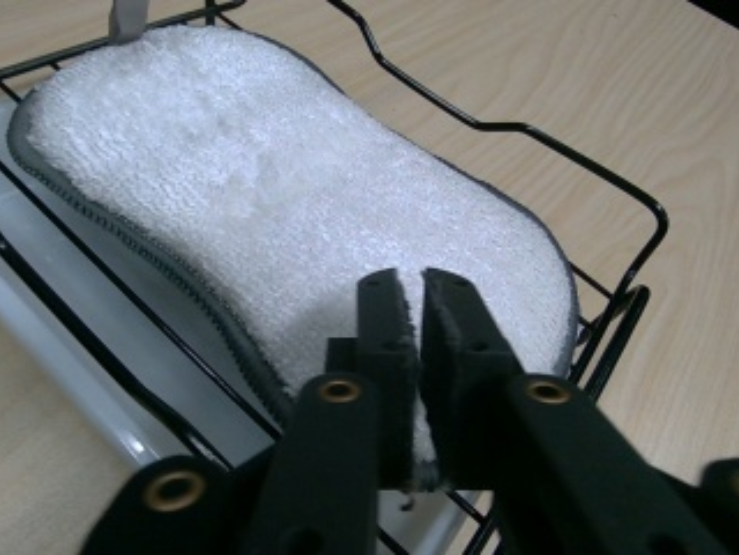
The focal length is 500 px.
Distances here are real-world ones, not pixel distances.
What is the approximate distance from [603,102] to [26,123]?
29.7 centimetres

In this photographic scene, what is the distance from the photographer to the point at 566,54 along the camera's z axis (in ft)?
1.072

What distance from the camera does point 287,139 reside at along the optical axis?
139 millimetres

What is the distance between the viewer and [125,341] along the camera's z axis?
14.9 cm

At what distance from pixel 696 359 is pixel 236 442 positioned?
18.1 centimetres

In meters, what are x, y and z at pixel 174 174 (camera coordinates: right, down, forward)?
(-0.050, -0.026, 0.129)

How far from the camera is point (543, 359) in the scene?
107 mm

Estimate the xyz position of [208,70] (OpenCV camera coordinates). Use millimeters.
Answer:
(-49, -63, 153)

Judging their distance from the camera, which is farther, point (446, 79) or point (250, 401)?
point (446, 79)

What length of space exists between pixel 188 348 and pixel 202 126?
0.065m

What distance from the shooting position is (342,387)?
6.9cm

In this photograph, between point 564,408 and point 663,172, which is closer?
point 564,408

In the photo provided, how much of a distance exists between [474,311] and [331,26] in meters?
0.247

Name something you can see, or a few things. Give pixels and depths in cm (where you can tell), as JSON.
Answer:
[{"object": "black wire rack", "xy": [617, 248]}, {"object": "white sponge", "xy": [294, 209], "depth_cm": 13.2}]

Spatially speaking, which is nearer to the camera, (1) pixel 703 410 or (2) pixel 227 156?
(2) pixel 227 156

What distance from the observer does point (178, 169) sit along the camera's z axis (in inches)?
5.11

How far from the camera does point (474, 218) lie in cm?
13.6

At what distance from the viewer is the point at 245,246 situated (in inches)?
4.80
